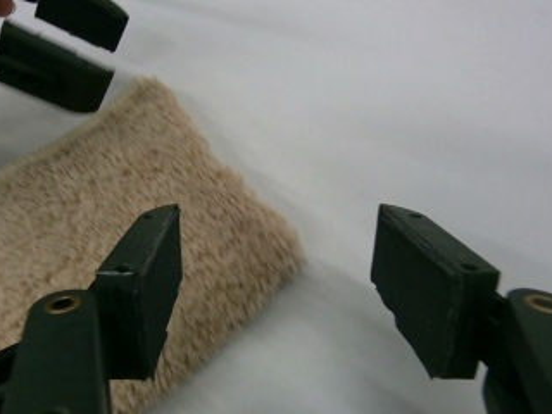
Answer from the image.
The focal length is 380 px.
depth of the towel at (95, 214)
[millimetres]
The towel at (95, 214) sits about 167 mm away.
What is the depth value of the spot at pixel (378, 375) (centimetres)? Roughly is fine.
It's about 12 cm away.
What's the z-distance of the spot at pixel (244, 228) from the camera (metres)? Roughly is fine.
I'd estimate 0.15 m.
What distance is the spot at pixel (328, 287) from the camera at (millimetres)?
Depth: 138 mm.
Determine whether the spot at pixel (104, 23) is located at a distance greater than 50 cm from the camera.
nope
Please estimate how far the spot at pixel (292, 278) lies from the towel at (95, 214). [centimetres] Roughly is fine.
Looks like 10 cm.
